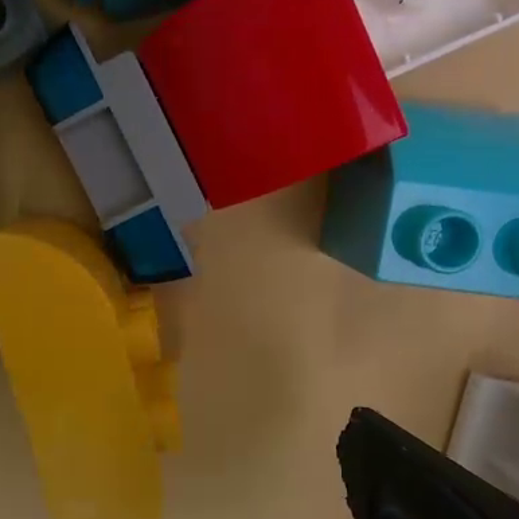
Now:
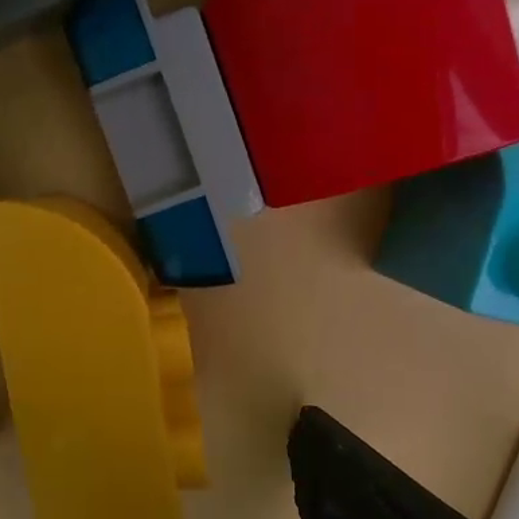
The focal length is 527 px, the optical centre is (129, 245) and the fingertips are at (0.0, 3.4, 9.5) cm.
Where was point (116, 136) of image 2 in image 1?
[81, 163]
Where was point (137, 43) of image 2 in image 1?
[87, 86]
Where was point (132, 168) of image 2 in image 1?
[97, 189]
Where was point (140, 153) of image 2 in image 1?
[102, 176]
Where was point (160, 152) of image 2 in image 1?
[118, 173]
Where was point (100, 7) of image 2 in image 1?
[53, 59]
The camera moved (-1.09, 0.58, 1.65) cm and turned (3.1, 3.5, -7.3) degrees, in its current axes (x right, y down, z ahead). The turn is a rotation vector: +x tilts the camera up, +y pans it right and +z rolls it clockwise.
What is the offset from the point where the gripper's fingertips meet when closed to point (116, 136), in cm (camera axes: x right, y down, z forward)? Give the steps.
Same point in image 1: (81, 163)
Lens distortion: small
Corrected for the turn = (81, 163) rotated by (-3.1, -3.5, 7.3) degrees = (58, 184)
Shift in x = 58 - 116 = -58 px
Pixels from centre = 58 - 129 = -71 px
Depth = (focal length * move right - pixels from centre * move ahead) / shift = (527 * (-1.09) - (-71) * 1.65) / (-58) = (-574.43 - (-117.15)) / (-58) = -457.28 / (-58) = 7.9 cm
Right of the camera = (x - centre x) * depth / focal length = (116 - 129) * 7.9 / 527 = -0.2 cm
Down from the camera = (y - centre y) * depth / focal length = (136 - 245) * 7.9 / 527 = -1.6 cm
Offset = (right, down, depth) - fingertips = (-0.2, -1.6, 7.9) - (0.0, 3.4, 9.5) = (-0.2, -5.0, -1.6) cm
Between the fingers? no
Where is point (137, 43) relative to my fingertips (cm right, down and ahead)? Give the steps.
Same point in image 1: (87, 86)
Lens distortion: small
Corrected for the turn = (87, 86) rotated by (-3.1, -3.5, 7.3) degrees = (74, 110)
Shift in y = 110 - 43 = 67 px
Pixels from centre = 110 - 245 = -135 px
Depth = (focal length * move down - pixels from centre * move ahead) / shift = (527 * 0.58 - (-135) * 1.65) / 67 = (305.66 - (-222.75)) / 67 = 528.41 / 67 = 7.9 cm
Right of the camera = (x - centre x) * depth / focal length = (137 - 129) * 7.9 / 527 = 0.1 cm
Down from the camera = (y - centre y) * depth / focal length = (43 - 245) * 7.9 / 527 = -3.0 cm
Offset = (right, down, depth) - fingertips = (0.1, -3.0, 7.9) - (0.0, 3.4, 9.5) = (0.1, -6.4, -1.6) cm
Between the fingers? no
